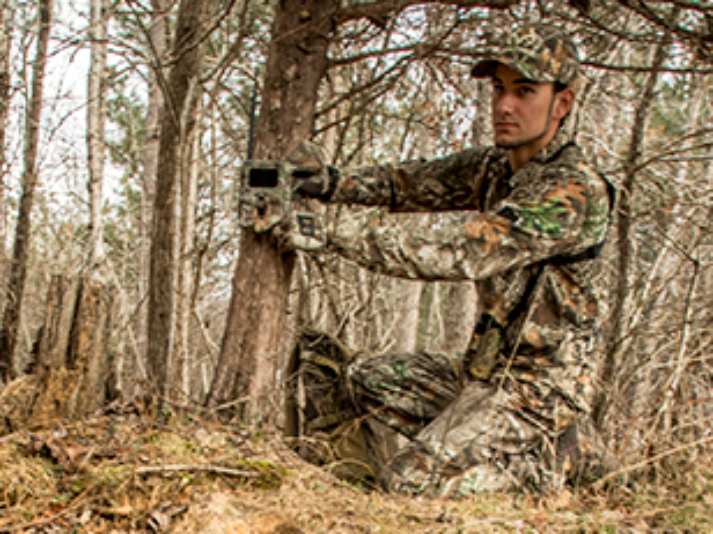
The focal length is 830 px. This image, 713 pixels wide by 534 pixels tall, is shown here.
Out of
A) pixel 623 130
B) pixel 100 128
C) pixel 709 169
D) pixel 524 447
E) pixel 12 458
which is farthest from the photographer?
pixel 623 130

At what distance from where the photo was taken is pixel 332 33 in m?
4.72

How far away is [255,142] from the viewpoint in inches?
183

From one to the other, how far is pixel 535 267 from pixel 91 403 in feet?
8.30

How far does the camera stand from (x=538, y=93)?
4497mm

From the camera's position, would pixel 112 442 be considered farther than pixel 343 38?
No

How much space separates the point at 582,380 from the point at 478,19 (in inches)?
82.0

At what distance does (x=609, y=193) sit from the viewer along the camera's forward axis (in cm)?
450

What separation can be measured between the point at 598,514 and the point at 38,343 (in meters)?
2.96

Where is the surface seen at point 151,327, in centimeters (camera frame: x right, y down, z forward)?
(-123, 36, 482)

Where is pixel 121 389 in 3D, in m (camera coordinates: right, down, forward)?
(-1.43, 0.75, 4.88)

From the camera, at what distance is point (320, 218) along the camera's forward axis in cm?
433

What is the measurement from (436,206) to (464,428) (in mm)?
1345

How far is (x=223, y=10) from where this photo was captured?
13.9 ft

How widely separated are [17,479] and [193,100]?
7.54 feet

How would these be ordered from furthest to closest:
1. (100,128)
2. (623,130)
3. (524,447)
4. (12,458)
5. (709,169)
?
(623,130) > (709,169) > (100,128) > (524,447) > (12,458)

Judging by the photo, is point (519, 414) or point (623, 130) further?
point (623, 130)

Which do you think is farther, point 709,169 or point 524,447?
point 709,169

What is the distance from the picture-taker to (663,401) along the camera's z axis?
5.09m

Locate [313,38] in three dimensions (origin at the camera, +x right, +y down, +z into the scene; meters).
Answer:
(-0.25, -1.25, 4.62)

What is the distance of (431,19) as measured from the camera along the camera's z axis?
5.91 meters

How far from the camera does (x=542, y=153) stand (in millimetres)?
4592

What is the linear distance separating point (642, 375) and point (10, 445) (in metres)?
5.49
